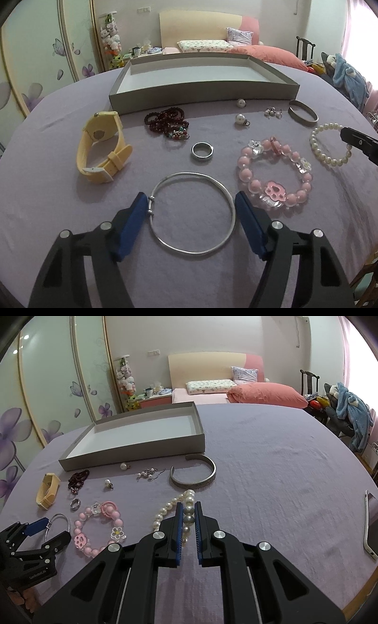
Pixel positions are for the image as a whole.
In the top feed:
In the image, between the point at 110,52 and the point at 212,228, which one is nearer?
the point at 212,228

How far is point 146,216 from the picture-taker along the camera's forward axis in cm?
11.3

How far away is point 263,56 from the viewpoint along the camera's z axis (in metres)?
0.966

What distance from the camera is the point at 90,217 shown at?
0.358 feet

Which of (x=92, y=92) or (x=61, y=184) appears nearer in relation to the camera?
(x=61, y=184)

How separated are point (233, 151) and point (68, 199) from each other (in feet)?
0.599

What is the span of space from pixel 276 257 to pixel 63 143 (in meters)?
0.268

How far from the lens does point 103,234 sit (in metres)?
0.063

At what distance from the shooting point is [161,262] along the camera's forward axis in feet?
0.292

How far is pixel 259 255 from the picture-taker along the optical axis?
0.060 metres

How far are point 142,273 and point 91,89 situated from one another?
381 mm

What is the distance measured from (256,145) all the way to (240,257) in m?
0.110

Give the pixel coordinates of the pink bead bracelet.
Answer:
[275, 174]

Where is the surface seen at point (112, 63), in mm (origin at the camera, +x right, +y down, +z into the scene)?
(-1021, -1201, 1621)

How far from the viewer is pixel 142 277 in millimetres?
80

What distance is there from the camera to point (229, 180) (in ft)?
0.438

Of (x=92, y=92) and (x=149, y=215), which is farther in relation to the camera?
(x=92, y=92)

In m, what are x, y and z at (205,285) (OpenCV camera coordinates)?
(0.011, 0.090, 0.077)
